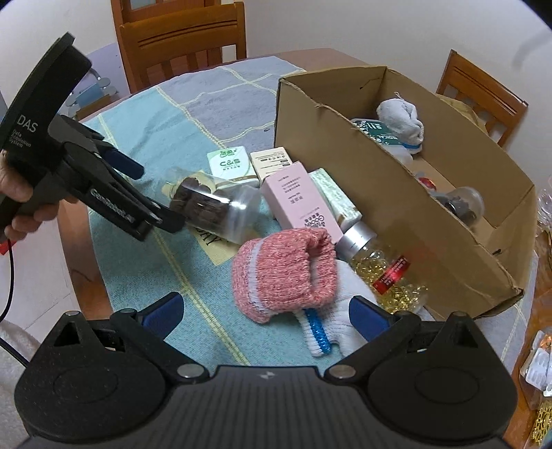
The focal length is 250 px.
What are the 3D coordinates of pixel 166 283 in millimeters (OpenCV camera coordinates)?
(-90, 42, 216)

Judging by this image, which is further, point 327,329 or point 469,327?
point 327,329

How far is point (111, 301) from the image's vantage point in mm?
202

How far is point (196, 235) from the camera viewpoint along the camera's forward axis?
0.806 feet

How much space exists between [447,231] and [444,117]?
23.4cm

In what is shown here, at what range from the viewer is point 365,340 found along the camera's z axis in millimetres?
169

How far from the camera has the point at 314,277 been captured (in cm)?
16.2

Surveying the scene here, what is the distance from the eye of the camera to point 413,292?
190 millimetres

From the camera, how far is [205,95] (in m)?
0.390

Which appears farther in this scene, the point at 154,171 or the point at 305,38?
the point at 305,38

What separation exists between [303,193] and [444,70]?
105.1cm

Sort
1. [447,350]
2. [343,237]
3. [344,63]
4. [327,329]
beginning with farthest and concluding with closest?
1. [344,63]
2. [343,237]
3. [327,329]
4. [447,350]

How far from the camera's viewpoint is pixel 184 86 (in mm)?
413

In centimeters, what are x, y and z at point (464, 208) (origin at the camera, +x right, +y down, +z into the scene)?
(22.8, -3.3, 23.1)

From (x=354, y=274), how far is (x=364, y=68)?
0.279 metres

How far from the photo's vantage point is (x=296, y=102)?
22.3 centimetres

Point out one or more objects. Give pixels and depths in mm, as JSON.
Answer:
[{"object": "grey rolled sock", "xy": [404, 121], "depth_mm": 292}, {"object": "green-and-white carton", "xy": [233, 164], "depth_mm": 273}, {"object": "pink box", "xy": [298, 200], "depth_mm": 215}, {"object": "pink knitted sock", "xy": [283, 273], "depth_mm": 155}, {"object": "brown cardboard box", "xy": [345, 166], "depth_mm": 212}, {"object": "cream box", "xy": [273, 161], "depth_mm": 270}]

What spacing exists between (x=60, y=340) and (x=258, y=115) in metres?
0.378
